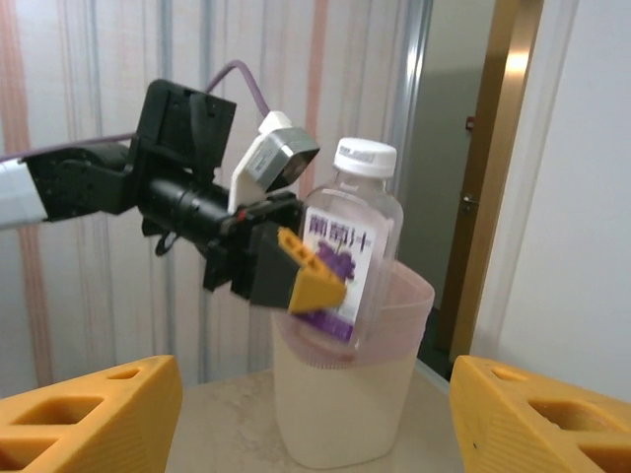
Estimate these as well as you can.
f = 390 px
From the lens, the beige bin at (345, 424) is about 24 in away.
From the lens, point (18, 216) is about 13 in away.
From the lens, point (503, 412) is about 3 in away.
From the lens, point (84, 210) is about 13 in away.
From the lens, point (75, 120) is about 25 in away.
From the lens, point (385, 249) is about 10 in away.
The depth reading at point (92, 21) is 24 in.
